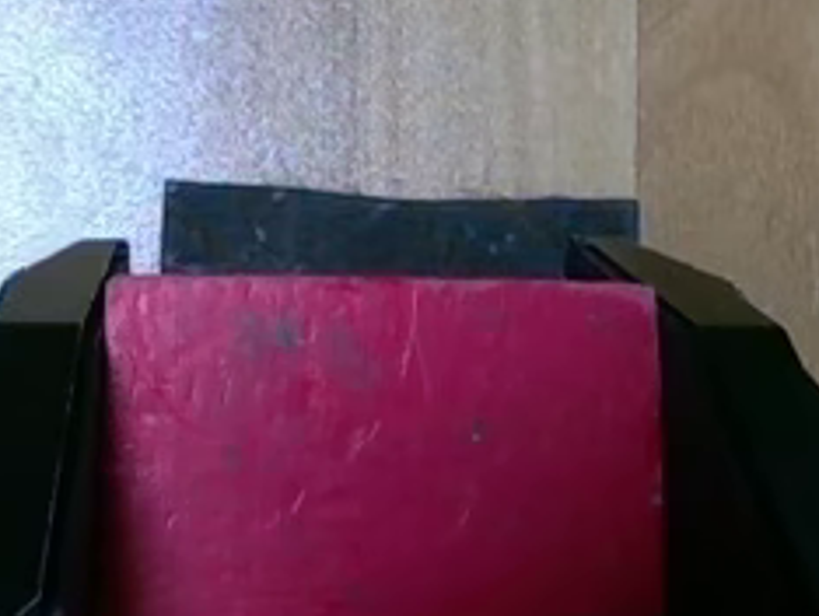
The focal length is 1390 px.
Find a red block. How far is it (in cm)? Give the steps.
Location: (376, 519)
Endpoints: (109, 549), (661, 557)
Apparent size = sqrt((661 - 109)^2 + (557 - 549)^2) = 552 px
Actual size: about 4.1 cm
Distance from the camera = focal length * actual size / apparent size = 1390 * 4.1 / 552 = 10.3 cm
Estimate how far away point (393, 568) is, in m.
0.102
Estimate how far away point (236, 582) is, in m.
0.102
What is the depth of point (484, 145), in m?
0.148
